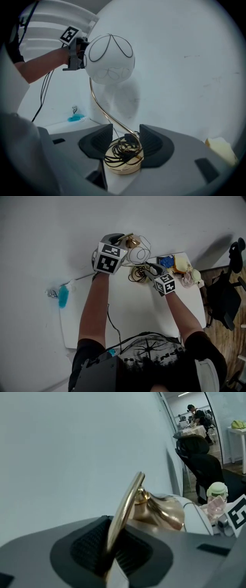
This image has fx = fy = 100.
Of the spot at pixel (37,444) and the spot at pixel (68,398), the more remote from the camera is the spot at pixel (68,398).
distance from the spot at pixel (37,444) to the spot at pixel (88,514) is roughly 151 mm
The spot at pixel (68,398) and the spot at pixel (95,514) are 256 mm apart.
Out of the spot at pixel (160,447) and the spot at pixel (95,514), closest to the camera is the spot at pixel (95,514).
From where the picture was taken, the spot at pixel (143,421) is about 474 mm away.
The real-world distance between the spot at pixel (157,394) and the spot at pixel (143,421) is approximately 1733 mm.
